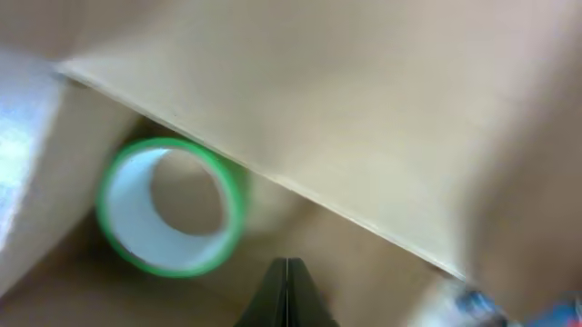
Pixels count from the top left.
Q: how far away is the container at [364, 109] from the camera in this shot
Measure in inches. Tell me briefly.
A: Around 4.6 inches.
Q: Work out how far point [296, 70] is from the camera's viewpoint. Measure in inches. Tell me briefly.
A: Looks like 4.6 inches.
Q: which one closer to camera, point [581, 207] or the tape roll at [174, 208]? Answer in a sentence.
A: Point [581, 207] is the nearer one.
